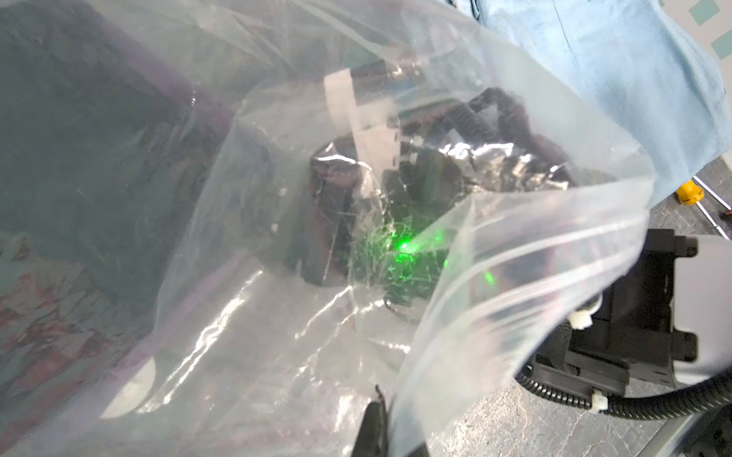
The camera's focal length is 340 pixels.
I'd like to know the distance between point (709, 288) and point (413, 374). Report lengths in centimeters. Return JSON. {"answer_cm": 15.6}
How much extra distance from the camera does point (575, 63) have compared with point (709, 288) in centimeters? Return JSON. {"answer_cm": 17.0}
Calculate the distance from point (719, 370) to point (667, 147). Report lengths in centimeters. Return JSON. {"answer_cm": 26.9}
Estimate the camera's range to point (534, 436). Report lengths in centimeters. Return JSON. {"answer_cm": 33.2}
